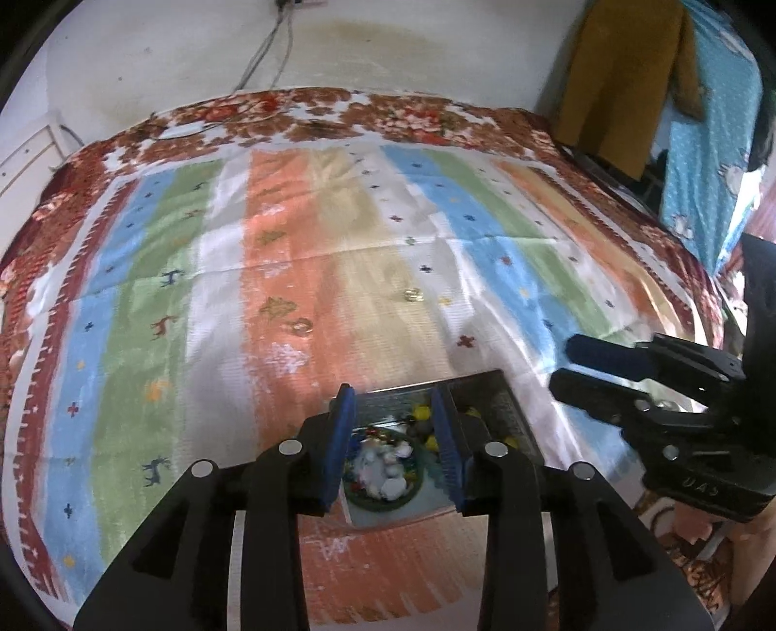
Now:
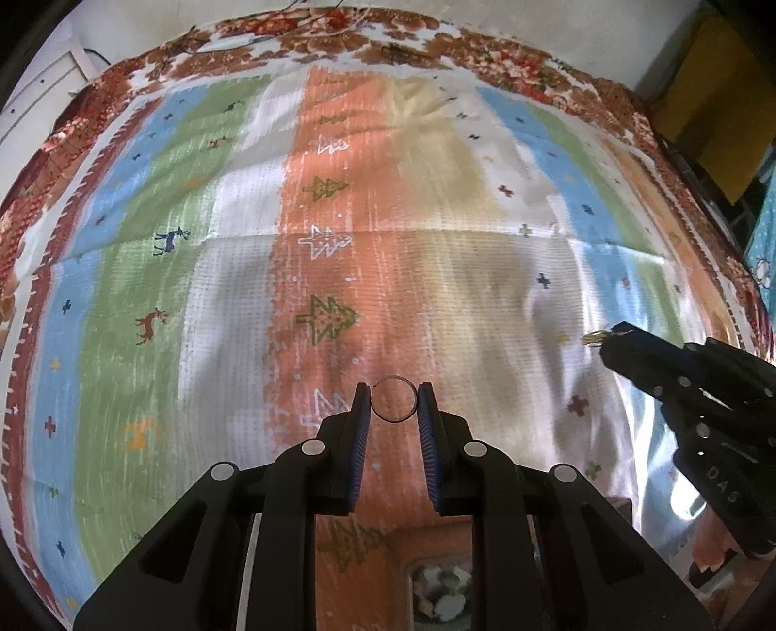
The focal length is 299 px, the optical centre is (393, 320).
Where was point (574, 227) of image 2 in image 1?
[454, 231]
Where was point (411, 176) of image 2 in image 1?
[327, 221]
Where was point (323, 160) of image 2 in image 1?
[268, 219]
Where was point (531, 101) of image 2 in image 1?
[430, 146]
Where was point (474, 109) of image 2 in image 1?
[375, 166]
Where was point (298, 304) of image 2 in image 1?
[260, 302]
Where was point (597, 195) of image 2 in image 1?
[481, 206]
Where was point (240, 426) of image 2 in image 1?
[227, 371]
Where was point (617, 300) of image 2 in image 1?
[497, 272]
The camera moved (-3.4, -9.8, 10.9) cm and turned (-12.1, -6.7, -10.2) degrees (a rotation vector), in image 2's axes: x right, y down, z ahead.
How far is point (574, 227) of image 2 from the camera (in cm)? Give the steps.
In image 1: (454, 231)
Lens distortion: too large to triangulate
Estimated depth ≈ 29.3 cm
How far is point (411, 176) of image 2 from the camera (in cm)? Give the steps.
In image 1: (327, 221)
Lens distortion: too large to triangulate
Estimated depth ≈ 27.9 cm
